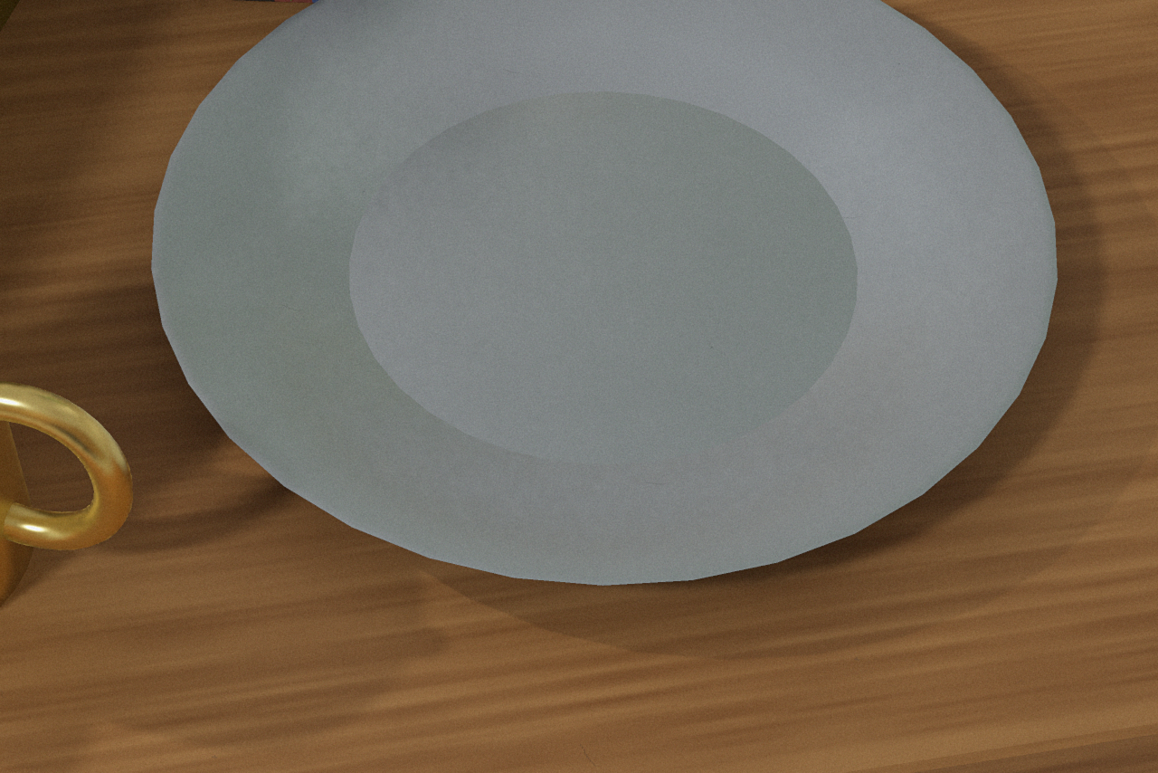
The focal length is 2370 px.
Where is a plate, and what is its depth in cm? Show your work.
Location: (604, 274)
Edges: (156, 292), (1054, 292)
Size in pixels = 1054 - 156 = 898 px
Physical size: about 25.6 cm
Depth = focal length * physical size / size in pixels = 2370 * 25.6 / 898 = 67.6 cm
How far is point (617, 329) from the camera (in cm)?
69.3
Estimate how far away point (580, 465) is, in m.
0.66
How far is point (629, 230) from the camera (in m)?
0.72
